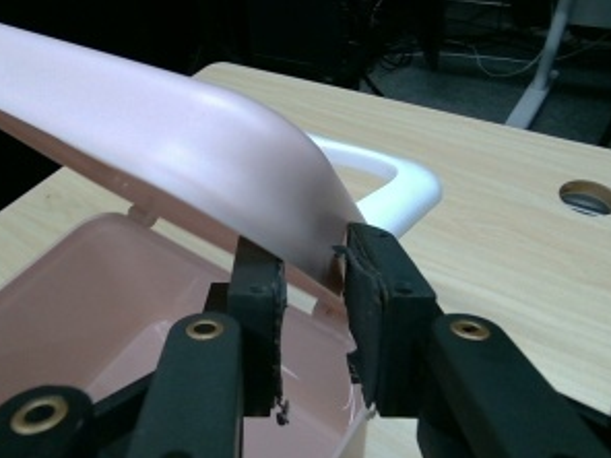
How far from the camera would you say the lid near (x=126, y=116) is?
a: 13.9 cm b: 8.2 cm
b
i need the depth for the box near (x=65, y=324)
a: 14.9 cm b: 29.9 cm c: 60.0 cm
b
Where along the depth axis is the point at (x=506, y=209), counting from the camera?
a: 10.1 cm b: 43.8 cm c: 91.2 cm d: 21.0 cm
b
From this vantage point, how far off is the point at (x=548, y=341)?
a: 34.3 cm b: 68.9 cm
a
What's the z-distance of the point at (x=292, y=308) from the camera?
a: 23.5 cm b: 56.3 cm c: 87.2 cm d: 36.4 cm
a
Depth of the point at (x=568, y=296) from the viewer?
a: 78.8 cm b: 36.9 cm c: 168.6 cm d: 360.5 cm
b
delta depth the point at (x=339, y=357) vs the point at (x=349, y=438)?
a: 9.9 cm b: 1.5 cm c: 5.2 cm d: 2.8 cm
c
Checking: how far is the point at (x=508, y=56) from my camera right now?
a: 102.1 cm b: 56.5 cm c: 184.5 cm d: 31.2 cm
c
